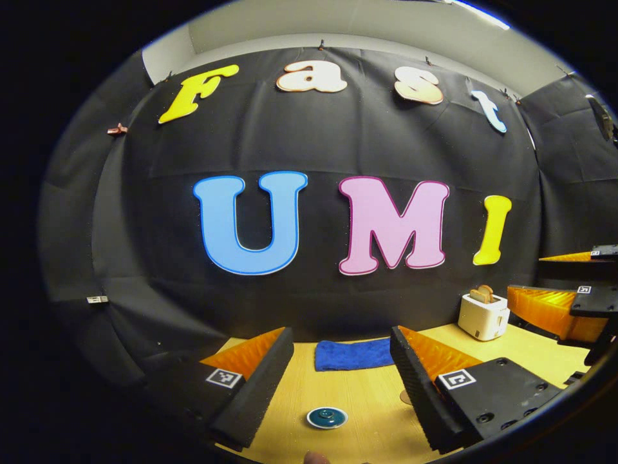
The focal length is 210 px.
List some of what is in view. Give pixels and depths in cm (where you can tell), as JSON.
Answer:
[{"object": "white toaster", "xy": [483, 316], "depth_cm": 43.3}, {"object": "wooden table", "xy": [364, 413]}, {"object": "folded blue towel", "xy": [354, 355], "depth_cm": 55.1}]

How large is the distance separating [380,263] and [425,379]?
1.729ft

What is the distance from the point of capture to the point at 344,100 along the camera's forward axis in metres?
0.55

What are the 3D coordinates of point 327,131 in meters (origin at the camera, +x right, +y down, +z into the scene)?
(0.045, -0.341, 0.546)

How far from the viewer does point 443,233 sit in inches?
21.31

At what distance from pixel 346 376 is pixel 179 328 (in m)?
0.63

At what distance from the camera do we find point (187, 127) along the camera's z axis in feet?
1.77

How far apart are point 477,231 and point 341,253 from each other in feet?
1.59

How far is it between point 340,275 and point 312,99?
0.64m

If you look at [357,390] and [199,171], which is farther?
[199,171]

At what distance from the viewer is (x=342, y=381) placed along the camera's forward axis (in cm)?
43.2

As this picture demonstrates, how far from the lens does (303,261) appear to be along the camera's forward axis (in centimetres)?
57.0

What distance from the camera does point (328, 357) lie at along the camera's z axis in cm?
54.4

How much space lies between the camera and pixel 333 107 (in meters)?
0.55

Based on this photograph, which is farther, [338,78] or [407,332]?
[338,78]

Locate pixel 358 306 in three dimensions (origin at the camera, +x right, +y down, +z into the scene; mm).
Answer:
(149, 266, 596)

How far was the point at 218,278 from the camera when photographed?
1.899ft
